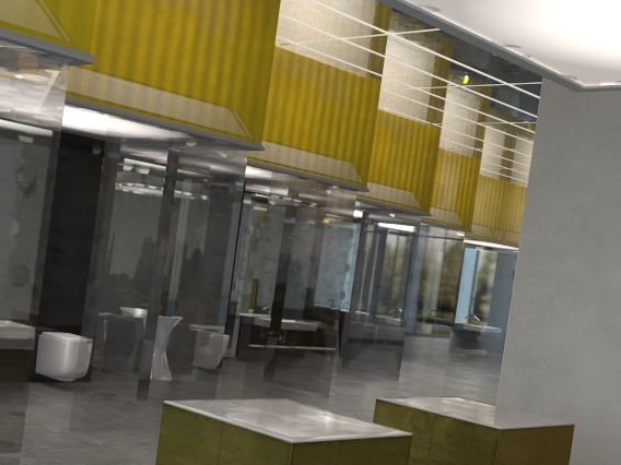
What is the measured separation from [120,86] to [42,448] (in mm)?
4323

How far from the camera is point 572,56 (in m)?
7.58

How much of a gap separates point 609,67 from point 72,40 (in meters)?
4.16

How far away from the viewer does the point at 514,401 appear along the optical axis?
1220 centimetres

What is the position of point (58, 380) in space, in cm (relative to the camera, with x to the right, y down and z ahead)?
(-395, 235, 1431)

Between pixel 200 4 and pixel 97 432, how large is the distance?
5.52m

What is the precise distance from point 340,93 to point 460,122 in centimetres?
550

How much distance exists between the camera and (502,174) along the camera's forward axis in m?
30.6

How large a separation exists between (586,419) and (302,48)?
7382 mm

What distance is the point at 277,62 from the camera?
51.2 ft

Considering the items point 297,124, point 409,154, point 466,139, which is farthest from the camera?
point 466,139

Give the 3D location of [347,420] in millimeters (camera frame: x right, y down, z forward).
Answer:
(271, 1541, 7862)

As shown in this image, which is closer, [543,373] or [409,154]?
[543,373]

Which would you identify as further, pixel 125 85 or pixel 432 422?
pixel 125 85

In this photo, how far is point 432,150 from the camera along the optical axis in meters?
22.6

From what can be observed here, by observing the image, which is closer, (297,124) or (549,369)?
(549,369)

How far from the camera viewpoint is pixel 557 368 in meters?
12.0

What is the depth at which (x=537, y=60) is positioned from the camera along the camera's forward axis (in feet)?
25.6

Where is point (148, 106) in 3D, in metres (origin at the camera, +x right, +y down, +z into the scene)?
(-1.96, -1.55, 11.33)

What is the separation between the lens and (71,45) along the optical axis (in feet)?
25.2

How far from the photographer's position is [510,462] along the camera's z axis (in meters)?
9.14

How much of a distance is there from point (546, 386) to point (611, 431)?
0.85 meters

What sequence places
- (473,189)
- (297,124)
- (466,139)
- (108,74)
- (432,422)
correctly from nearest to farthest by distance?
(432,422) → (108,74) → (297,124) → (466,139) → (473,189)
